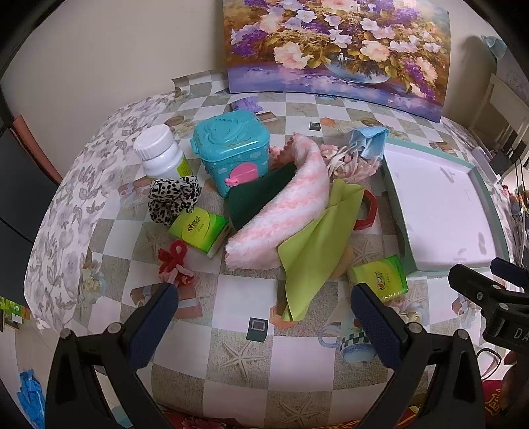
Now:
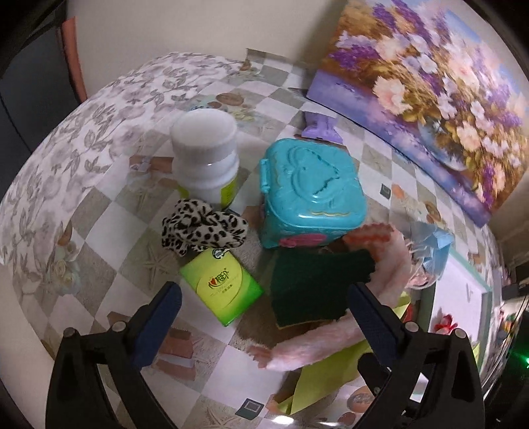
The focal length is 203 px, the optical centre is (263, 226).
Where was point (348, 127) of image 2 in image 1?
[270, 97]
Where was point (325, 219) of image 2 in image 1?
[235, 147]
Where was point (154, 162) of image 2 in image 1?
[136, 183]
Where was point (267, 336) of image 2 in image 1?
hidden
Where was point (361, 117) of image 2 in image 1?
[277, 85]
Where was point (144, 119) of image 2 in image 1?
[119, 162]
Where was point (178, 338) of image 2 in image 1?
[182, 286]
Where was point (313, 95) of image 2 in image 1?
[234, 88]
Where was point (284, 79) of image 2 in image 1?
[209, 88]
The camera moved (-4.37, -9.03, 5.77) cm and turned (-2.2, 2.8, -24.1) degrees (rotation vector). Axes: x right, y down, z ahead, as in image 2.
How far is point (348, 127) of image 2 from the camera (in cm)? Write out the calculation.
Same point in image 1: (270, 97)
Lens distortion: too large to triangulate
Estimated depth ~ 33.0 cm
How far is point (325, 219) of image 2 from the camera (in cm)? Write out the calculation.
Same point in image 1: (235, 147)
Lens distortion: small
Without the rotation = (235, 147) rotated by (2.2, -2.8, 24.1) degrees = (262, 131)
Parallax in y = 131 - 219 = -88 px
Pixels from centre = 131 - 226 = -95 px
Depth = (focal length * move down - pixels from centre * move ahead) / parallax = (203 * (-9.03) - (-95) * 5.77) / (-88) = (-1833.09 - (-548.15)) / (-88) = -1284.94 / (-88) = 14.6 cm
